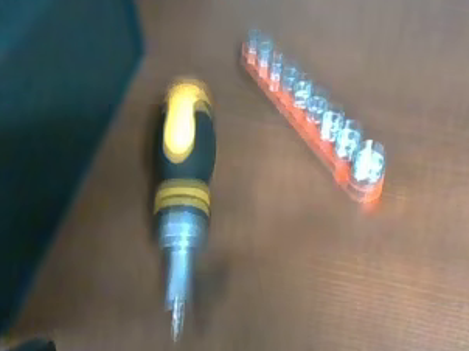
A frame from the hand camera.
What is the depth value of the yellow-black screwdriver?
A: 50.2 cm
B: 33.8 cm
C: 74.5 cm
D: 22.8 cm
D
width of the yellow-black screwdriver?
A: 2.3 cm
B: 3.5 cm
A
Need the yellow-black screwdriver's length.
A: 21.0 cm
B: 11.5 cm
B
